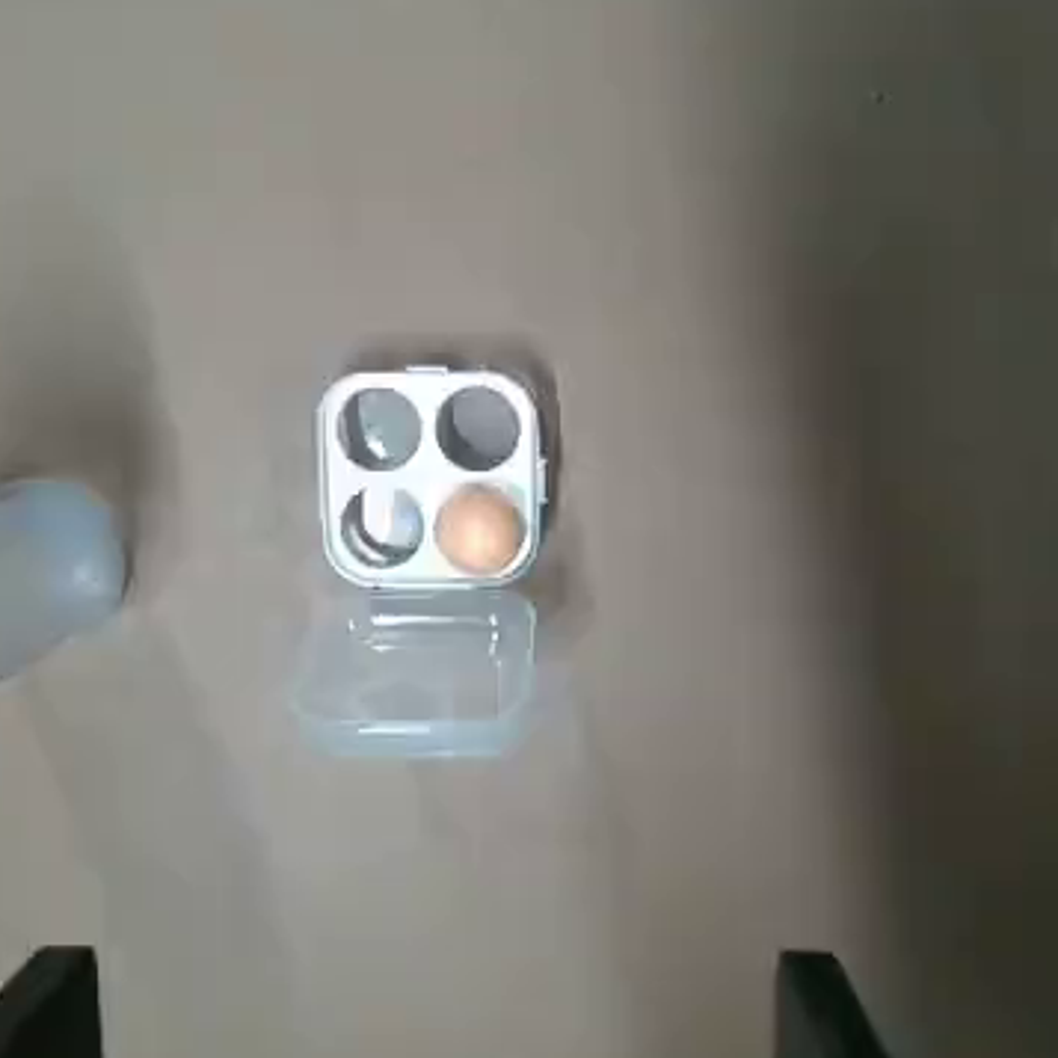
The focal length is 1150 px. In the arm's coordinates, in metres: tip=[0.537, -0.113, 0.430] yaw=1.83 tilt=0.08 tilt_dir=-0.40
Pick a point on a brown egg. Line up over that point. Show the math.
Brown egg: pixel (478, 529)
Where the gripper would land: (544, 534)
Gap right in the picture ~ -0.029 m
Gap up in the picture ~ 0.008 m
Picture right, in the arm's axes = (cos(yaw), sin(yaw)) = (cos(1.83), sin(1.83)) = (-0.256, 0.967)
Picture up, in the arm's axes = (-sin(yaw), cos(yaw)) = (-0.967, -0.256)
Move = gap right * picture right + gap up * picture up = -0.029 * (-0.256, 0.967) + 0.008 * (-0.967, -0.256) = (0.000, -0.030) m
Goal = tip + move = (0.537, -0.113) + (0.000, -0.030) = (0.537, -0.143) m
Distance to move = sqrt(0.000**2 + (-0.030)**2) = 0.030 m
Lined up before the move (within 0.02 m)? 0.030 >= 0.02, so no
